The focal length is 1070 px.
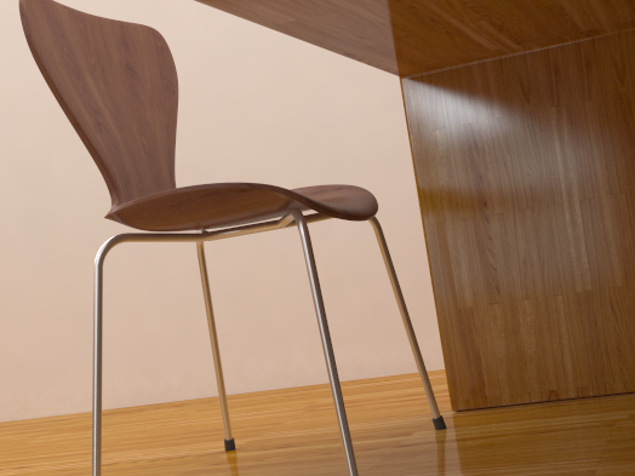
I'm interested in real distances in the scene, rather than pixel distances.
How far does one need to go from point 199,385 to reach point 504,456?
1321 millimetres

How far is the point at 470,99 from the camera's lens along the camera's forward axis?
5.67 feet

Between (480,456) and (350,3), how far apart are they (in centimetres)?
60

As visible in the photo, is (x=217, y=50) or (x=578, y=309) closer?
(x=578, y=309)

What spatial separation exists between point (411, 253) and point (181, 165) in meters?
0.60

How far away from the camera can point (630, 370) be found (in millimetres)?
1657

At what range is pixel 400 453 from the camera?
1.49m

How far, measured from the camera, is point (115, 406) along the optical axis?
8.70 feet

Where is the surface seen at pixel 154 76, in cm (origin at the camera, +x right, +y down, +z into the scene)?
(-25, -25, 169)

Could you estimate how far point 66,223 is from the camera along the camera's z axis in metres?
2.68

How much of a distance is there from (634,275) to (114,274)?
1.39m

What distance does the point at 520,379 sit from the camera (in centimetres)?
172

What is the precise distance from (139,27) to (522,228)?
0.67 metres

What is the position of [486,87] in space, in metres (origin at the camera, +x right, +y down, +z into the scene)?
(0.27, -0.24, 1.72)

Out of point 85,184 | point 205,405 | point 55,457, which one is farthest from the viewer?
point 85,184

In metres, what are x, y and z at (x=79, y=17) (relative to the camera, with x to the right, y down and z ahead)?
(-0.33, -0.31, 1.54)

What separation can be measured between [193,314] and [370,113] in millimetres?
640

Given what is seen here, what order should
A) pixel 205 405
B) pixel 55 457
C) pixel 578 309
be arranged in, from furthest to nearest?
pixel 205 405, pixel 55 457, pixel 578 309

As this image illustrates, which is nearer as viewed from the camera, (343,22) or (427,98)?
(343,22)

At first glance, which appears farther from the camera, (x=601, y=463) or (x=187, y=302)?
(x=187, y=302)

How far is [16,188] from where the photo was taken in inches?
107

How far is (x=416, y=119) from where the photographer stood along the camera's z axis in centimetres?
176

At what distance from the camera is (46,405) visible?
8.92 feet
